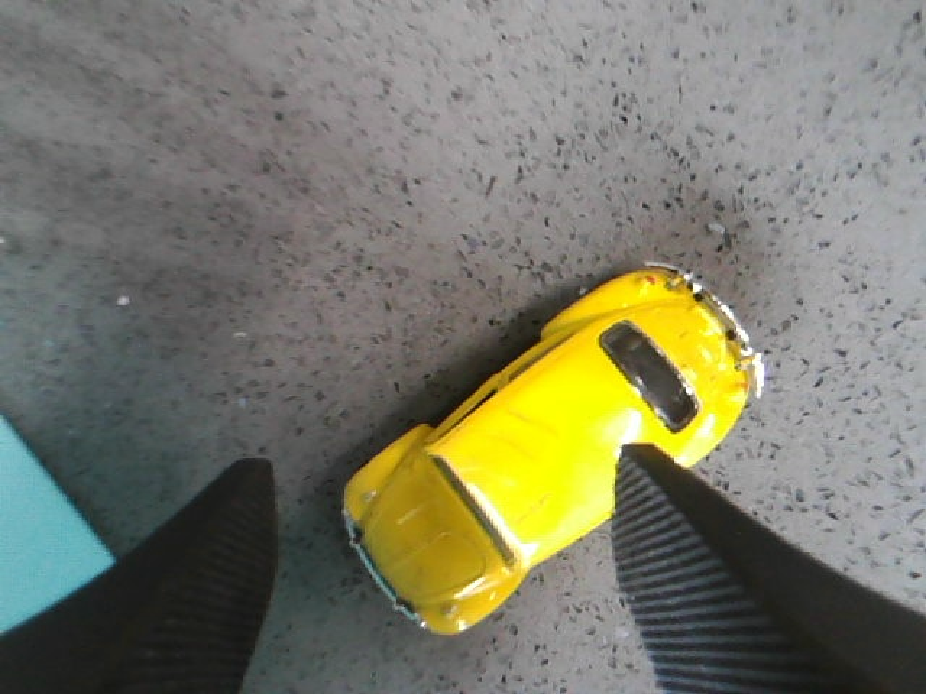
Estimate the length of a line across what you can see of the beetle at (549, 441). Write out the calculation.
True size ≈ 4.3 cm
Endpoints: (499, 373), (605, 517)
Size in pixels = √((605 - 499)² + (517 - 373)²) = 179 px
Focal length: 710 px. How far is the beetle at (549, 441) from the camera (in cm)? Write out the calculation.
Distance = focal length · true size / size in pixels = 710 · 4.3 / 179 = 17.1 cm
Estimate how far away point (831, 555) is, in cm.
19.0
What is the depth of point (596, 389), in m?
0.163
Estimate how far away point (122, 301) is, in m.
0.238
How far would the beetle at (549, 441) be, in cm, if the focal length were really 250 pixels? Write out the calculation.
Distance = focal length · true size / size in pixels = 250 · 4.3 / 179 = 6.0 cm
